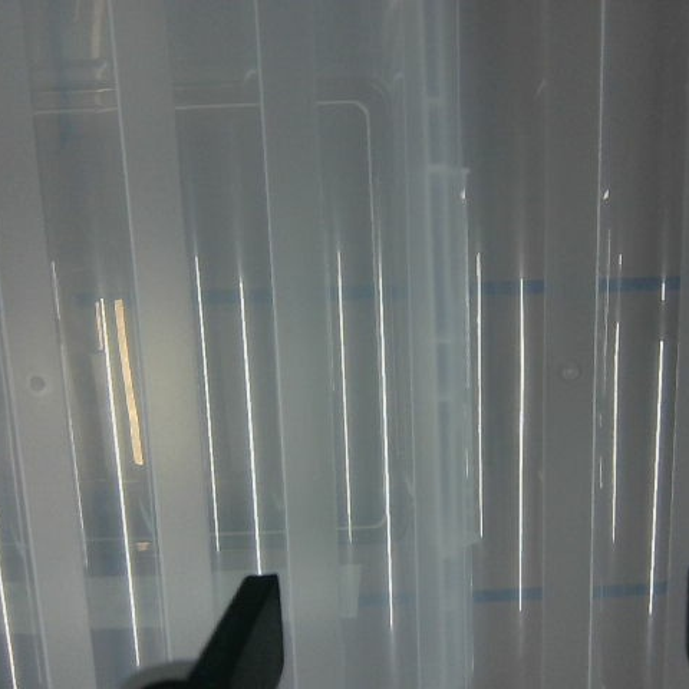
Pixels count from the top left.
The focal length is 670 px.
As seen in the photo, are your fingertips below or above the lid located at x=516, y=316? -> Below
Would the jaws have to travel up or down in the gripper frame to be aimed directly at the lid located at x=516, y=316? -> Up
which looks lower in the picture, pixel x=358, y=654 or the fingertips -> Pixel x=358, y=654
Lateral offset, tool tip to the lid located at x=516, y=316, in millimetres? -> Right: 49 mm
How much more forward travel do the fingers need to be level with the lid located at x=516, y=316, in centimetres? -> 33.5 cm
